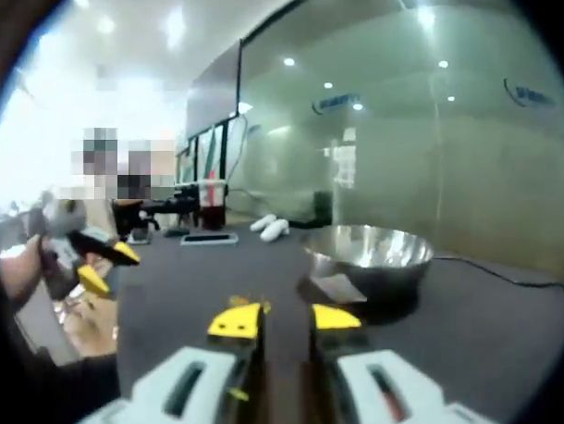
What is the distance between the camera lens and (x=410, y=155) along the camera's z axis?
498 mm

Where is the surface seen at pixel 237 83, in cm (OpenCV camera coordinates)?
(-16.8, -47.5, 59.4)

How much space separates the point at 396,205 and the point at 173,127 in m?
2.901

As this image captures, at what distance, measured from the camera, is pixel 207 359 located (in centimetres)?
4.8

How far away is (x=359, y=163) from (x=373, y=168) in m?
0.065

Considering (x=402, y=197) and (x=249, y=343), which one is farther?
(x=402, y=197)

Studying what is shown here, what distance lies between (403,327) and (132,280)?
0.433m

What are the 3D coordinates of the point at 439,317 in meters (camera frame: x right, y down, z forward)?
(0.218, 0.145, 0.173)

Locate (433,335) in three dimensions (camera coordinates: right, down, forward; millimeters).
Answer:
(181, 148, 144)

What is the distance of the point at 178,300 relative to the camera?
9.27 inches

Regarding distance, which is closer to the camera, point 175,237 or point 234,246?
point 234,246

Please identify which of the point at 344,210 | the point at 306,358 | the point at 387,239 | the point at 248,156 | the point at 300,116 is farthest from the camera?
the point at 248,156

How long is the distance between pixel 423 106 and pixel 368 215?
0.438 m

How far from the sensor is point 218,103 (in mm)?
709

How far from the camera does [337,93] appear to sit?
26.50 inches

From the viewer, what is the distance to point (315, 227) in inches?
30.23

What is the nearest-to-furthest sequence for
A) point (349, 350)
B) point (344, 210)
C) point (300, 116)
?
point (349, 350)
point (344, 210)
point (300, 116)

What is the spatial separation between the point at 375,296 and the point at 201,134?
3.389 feet

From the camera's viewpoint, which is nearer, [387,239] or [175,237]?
[387,239]

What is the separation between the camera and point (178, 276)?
31.0 cm

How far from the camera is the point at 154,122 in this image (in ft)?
7.056

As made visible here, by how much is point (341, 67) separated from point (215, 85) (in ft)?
1.829

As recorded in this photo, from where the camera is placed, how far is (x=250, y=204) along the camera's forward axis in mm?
1256
